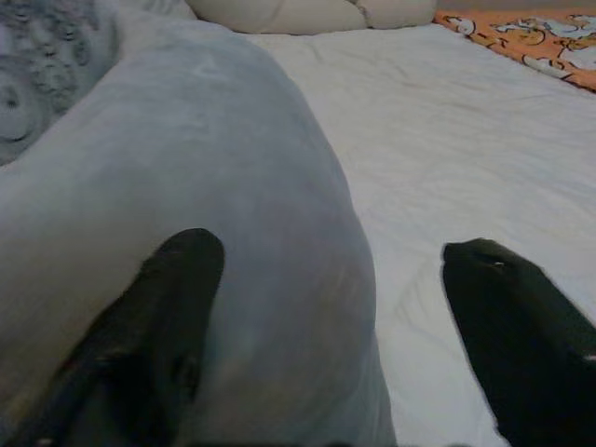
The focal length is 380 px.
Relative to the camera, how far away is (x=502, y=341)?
0.246 ft

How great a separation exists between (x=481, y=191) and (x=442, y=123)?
19.8 centimetres

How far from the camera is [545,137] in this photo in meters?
0.604

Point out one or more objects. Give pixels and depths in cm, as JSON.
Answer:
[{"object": "grey pillow", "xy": [206, 186], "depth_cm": 13.2}]

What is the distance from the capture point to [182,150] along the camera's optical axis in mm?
141

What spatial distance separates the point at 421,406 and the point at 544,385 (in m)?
0.245

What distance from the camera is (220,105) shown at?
0.185 meters

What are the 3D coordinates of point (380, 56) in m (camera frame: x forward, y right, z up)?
(0.883, 0.183, 0.399)

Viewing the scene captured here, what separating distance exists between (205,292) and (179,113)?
0.104 m

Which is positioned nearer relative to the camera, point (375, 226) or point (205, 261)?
point (205, 261)

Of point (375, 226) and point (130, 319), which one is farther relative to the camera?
point (375, 226)

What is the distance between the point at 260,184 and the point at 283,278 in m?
0.039

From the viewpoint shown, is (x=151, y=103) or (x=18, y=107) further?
(x=18, y=107)

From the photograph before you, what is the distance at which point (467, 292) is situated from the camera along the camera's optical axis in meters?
0.089

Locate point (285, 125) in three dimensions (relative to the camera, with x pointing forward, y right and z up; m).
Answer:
(0.203, -0.009, 0.054)

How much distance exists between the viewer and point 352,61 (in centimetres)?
85.6

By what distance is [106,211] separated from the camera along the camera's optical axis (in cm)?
10.7

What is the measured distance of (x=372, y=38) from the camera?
3.224ft
